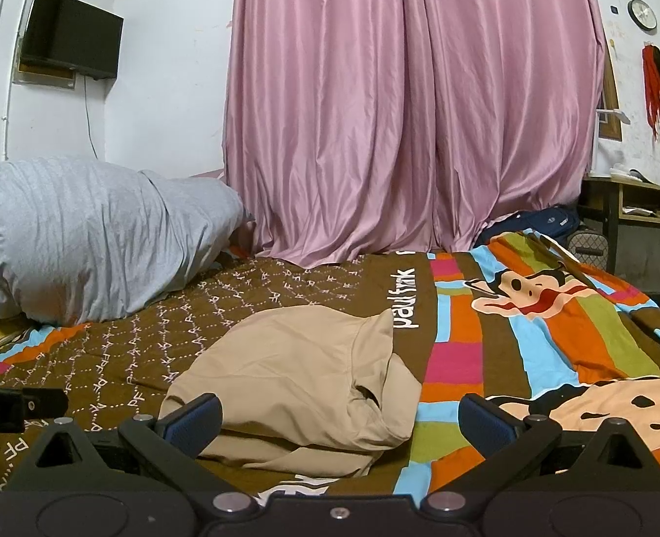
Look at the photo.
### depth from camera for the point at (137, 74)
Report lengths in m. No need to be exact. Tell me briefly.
From where the picture was taken, the point at (137, 74) is about 1.65m away.

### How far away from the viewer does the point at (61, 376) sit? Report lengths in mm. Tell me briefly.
The point at (61, 376) sits 546mm from the camera.

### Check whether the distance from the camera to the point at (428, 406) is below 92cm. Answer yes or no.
Yes.

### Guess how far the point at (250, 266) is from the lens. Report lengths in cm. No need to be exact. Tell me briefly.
Measured from the camera, the point at (250, 266) is 128cm away.

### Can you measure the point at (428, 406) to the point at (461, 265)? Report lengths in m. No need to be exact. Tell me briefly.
From the point at (428, 406) to the point at (461, 265) it is 0.76m.

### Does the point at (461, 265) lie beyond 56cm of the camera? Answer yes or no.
Yes.

